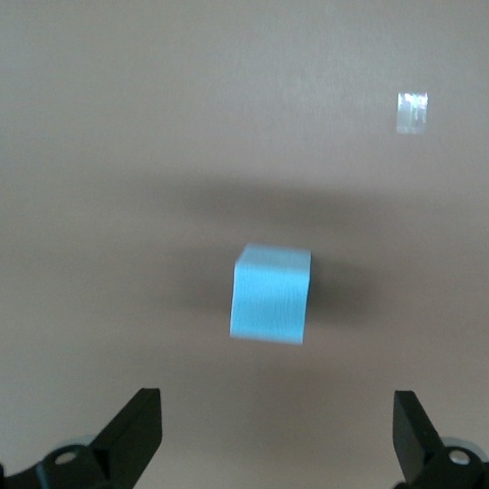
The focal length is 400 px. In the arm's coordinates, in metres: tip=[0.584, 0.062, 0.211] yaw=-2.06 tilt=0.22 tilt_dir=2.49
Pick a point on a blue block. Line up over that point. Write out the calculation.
Blue block: at (272, 275)
Where the gripper would land: (297, 267)
Gap right in the picture ≈ -0.018 m
Gap up in the picture ≈ -0.002 m
Picture right, in the arm's axes = (cos(yaw), sin(yaw)) = (cos(-2.06), sin(-2.06)) = (-0.470, -0.883)
Picture up, in the arm's axes = (-sin(yaw), cos(yaw)) = (0.883, -0.470)
Move = gap right × picture right + gap up × picture up = -0.018 × (-0.470, -0.883) + (-0.002) × (0.883, -0.470) = (0.007, 0.017) m
Target = tip + move = (0.584, 0.062) + (0.007, 0.017) = (0.591, 0.079) m
Distance to move = √(0.007² + 0.017²) = 0.018 m
Lined up already (within 0.02 m)? 0.018 < 0.02, so yes
